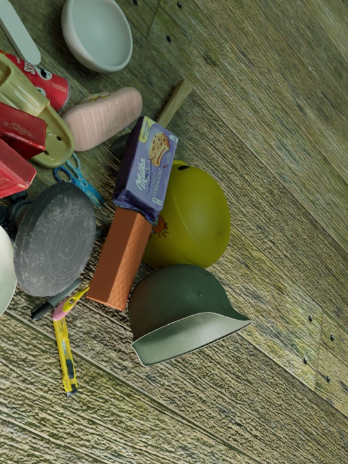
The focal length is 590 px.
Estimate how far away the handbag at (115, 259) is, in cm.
110.1
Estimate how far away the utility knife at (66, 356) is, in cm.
103.5
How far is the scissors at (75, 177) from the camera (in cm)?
113.7
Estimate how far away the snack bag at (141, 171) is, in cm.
115.5
